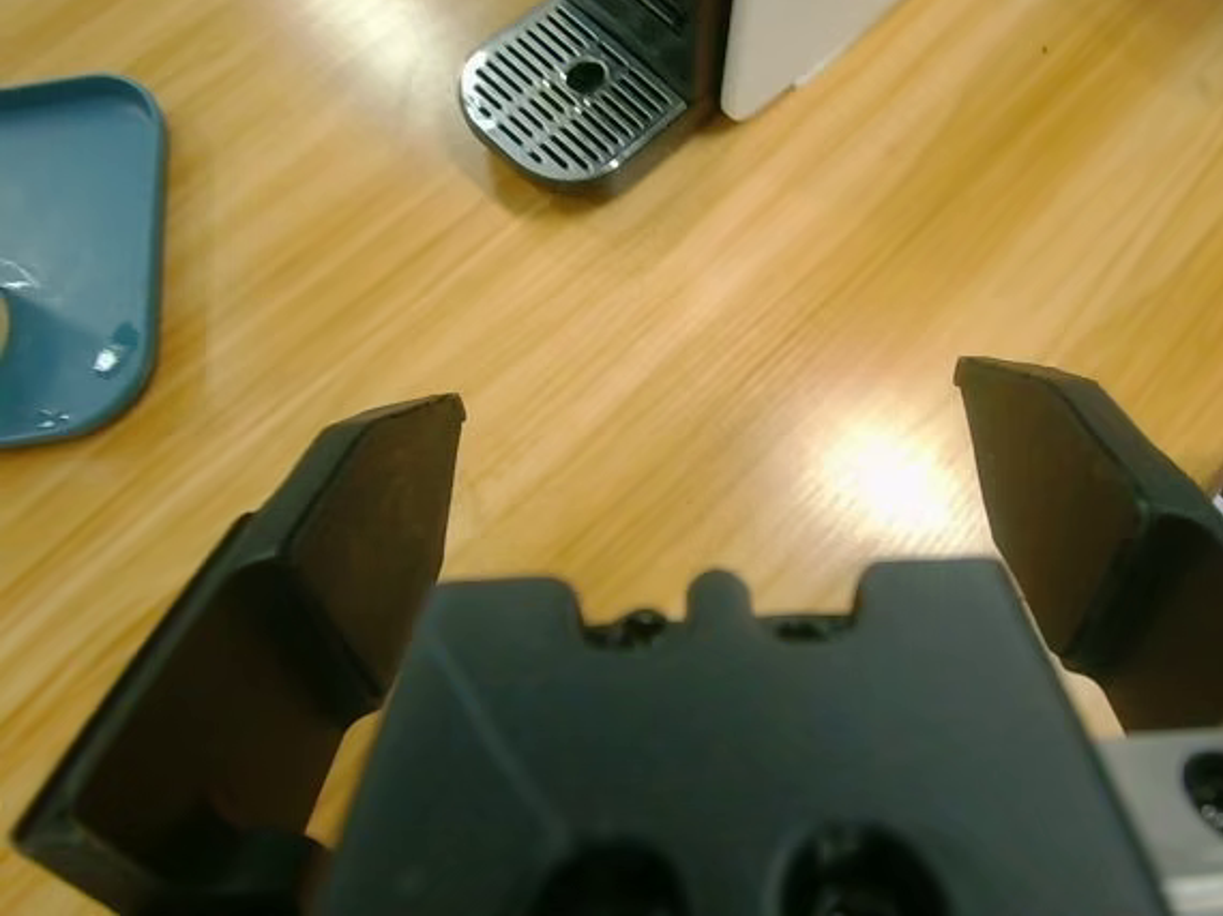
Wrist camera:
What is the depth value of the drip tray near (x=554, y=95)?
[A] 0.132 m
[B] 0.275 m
B
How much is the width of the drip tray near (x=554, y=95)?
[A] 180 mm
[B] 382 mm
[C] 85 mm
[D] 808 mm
C
